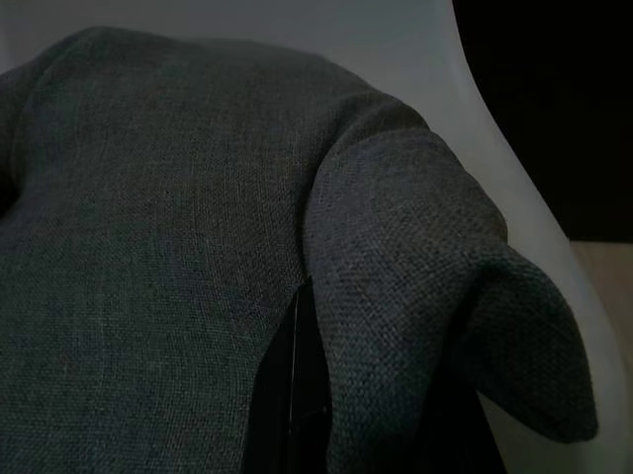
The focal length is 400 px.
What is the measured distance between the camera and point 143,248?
11.0 cm

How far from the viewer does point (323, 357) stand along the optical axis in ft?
0.23

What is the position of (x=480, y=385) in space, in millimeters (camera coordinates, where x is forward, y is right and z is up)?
(70, 28, -27)

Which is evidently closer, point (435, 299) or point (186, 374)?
point (435, 299)

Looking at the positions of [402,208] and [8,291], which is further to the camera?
[8,291]

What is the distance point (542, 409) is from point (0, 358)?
115 millimetres

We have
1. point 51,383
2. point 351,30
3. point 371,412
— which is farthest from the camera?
point 351,30

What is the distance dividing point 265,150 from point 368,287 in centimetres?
7.5

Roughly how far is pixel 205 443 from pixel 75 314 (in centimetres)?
4.8

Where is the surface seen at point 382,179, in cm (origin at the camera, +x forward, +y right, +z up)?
(9.0, 1.5, 1.2)

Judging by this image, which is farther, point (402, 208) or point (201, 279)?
point (201, 279)

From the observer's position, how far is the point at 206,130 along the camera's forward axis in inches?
5.23

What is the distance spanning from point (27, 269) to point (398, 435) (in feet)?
0.34

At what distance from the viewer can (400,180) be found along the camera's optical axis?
0.283 ft

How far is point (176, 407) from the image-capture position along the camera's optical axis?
89 millimetres

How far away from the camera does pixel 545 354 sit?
0.06m

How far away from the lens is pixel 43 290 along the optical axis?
105mm

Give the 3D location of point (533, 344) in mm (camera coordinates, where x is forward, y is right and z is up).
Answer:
(63, 34, -18)

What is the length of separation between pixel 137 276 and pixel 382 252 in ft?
0.23

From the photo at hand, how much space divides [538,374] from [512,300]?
15 mm

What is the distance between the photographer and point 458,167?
10.2 centimetres

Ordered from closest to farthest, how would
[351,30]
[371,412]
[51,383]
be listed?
1. [371,412]
2. [51,383]
3. [351,30]

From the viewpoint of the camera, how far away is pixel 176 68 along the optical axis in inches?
5.85
